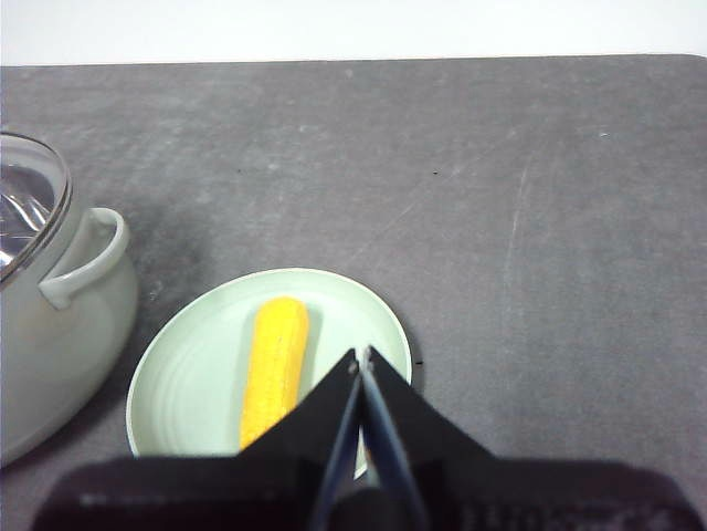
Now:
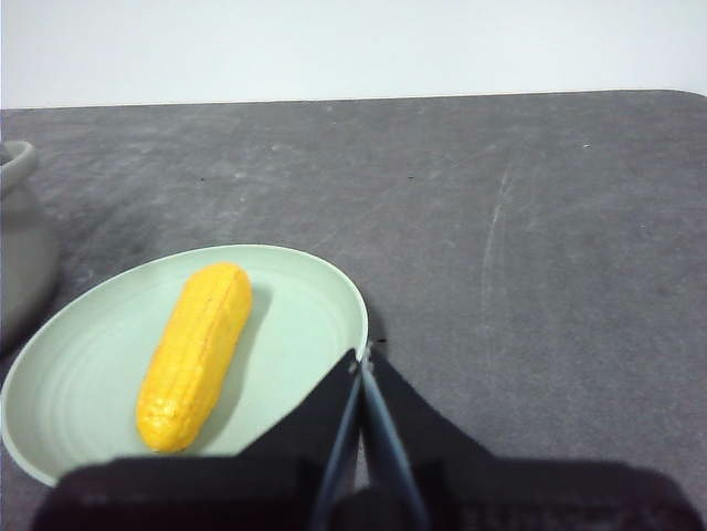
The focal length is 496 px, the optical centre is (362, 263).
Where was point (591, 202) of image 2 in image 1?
[602, 210]
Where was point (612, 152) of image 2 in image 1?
[627, 143]
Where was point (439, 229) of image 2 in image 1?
[463, 239]
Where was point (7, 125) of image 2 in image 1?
[28, 90]
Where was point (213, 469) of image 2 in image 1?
on the gripper
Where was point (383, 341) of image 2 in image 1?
[420, 364]
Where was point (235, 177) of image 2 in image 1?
[270, 169]
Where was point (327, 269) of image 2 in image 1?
[371, 297]
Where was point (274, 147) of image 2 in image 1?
[301, 128]
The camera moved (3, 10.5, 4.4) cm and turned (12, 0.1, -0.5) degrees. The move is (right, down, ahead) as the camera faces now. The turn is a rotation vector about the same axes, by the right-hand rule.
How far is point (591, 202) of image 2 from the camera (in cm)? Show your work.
Match in image 1: (602, 210)
Lens distortion: small
Without the rotation = (602, 210) rotated by (-12, -0.1, 0.5) degrees = (601, 316)
Shift in y = 316 − 202 = 114 px
Pixels from centre = 316 − 263 = 53 px
Depth = (focal length × move down − pixels from centre × move ahead) / shift = (496 × 10.5 − 53 × 4.4) / 114 = (5208 − 233.2) / 114 = 4974.8 / 114 = 43.6 cm
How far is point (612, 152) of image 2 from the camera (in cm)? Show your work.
Match in image 1: (627, 143)
Lens distortion: small
Without the rotation = (627, 143) rotated by (-12, -0.1, 0.5) degrees = (619, 251)
Shift in y = 251 − 152 = 99 px
Pixels from centre = 251 − 263 = -12 px
Depth = (focal length × move down − pixels from centre × move ahead) / shift = (496 × 10.5 − (-12) × 4.4) / 99 = (5208 − (-52.8)) / 99 = 5260.8 / 99 = 53.1 cm
